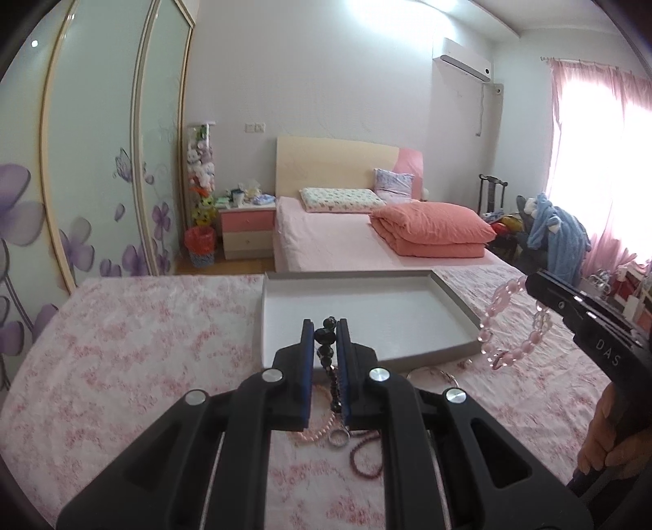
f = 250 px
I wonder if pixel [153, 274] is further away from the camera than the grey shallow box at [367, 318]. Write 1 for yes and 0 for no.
1

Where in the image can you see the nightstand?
[247, 232]

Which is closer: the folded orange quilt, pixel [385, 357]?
That would be pixel [385, 357].

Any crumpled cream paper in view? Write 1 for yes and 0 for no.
0

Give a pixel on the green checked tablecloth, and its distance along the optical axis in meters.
I can't answer that: there isn't a green checked tablecloth in the photo.

